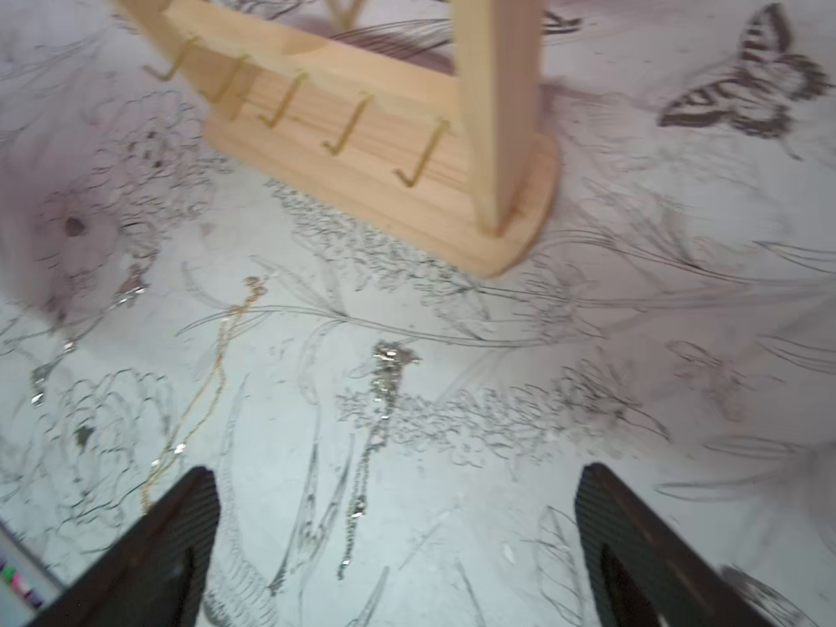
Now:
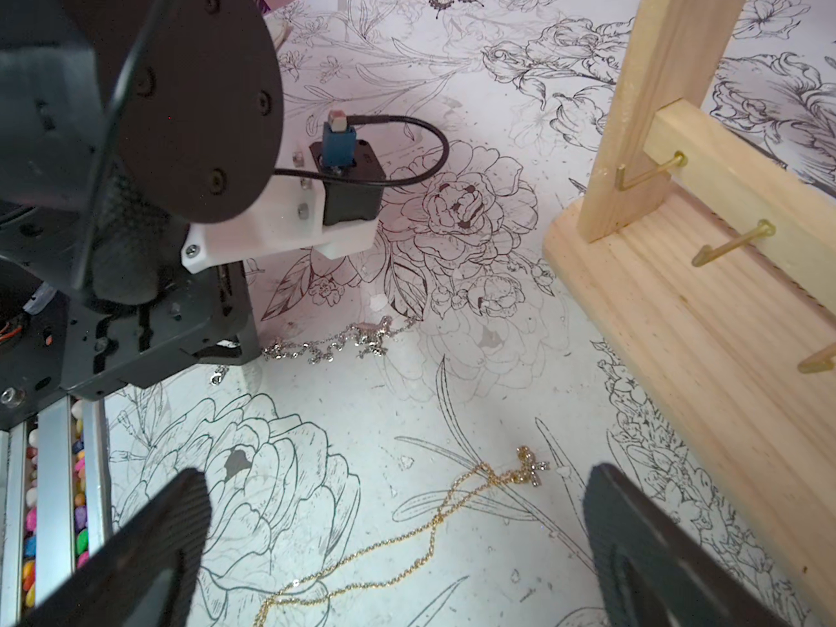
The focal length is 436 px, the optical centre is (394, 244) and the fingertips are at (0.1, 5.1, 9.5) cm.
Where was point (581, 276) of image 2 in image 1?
[237, 146]
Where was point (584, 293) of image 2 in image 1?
[245, 156]
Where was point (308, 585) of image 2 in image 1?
[164, 458]
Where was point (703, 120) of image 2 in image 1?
[197, 2]
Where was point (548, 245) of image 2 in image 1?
[212, 140]
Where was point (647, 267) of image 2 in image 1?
[269, 111]
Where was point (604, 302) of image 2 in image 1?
[255, 154]
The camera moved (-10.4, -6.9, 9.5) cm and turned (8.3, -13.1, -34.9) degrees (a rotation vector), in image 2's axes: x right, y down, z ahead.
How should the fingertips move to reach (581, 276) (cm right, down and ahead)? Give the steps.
Same point in image 1: (237, 146)
Lens distortion: small
Without the rotation = (237, 146) rotated by (-8.3, 13.1, 34.9) degrees = (399, 171)
Disparity in x = 399 − 581 = -182 px
Pixels from centre = 399 − 394 = 5 px
Depth = (focal length × move right − pixels from centre × move ahead) / disparity = (436 × (-10.4) − 5 × 9.5) / (-182) = (-4534.4 − 47.5) / (-182) = -4581.9 / (-182) = 25.2 cm
Right of the camera = (x − centre x) × depth / focal length = (581 − 394) × 25.2 / 436 = 10.8 cm
Down from the camera = (y − centre y) × depth / focal length = (276 − 244) × 25.2 / 436 = 1.8 cm
From the fingertips = (right, down, depth) − fingertips = (10.8, 1.8, 25.2) − (0.1, 5.1, 9.5) = (10.7, -3.3, 15.7) cm
Would closing now pinch that exact spot? no
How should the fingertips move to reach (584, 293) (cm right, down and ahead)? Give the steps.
Same point in image 1: (245, 156)
Lens distortion: small
Without the rotation = (245, 156) rotated by (-8.3, 13.1, 34.9) degrees = (400, 183)
Disparity in x = 400 − 584 = -184 px
Pixels from centre = 400 − 394 = 6 px
Depth = (focal length × move right − pixels from centre × move ahead) / disparity = (436 × (-10.4) − 6 × 9.5) / (-184) = (-4534.4 − 57) / (-184) = -4591.4 / (-184) = 25.0 cm
Right of the camera ≈ 10.9 cm
Down from the camera ≈ 2.6 cm
From the fingertips = (right, down, depth) − fingertips = (10.9, 2.6, 25.0) − (0.1, 5.1, 9.5) = (10.8, -2.5, 15.5) cm
Would closing now pinch that exact spot? no
